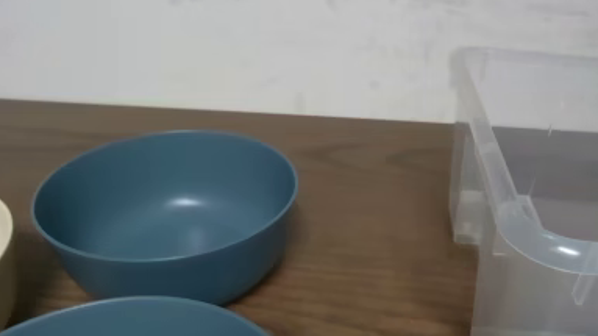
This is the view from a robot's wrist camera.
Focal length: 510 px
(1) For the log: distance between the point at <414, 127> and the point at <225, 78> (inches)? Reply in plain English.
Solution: Straight-line distance, the point at <414, 127> to the point at <225, 78>: 8.9 inches.
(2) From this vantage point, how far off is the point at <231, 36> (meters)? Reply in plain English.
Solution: The camera is separated from the point at <231, 36> by 0.581 meters.
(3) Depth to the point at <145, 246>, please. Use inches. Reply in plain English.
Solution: In camera coordinates, the point at <145, 246> has a depth of 15.4 inches.
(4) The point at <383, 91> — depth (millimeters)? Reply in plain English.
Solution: Looking through the camera, the point at <383, 91> is about 586 millimeters away.
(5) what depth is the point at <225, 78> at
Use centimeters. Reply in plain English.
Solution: The range from the camera to the point at <225, 78> is 60.6 centimeters.
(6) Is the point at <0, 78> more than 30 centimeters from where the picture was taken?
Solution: Yes
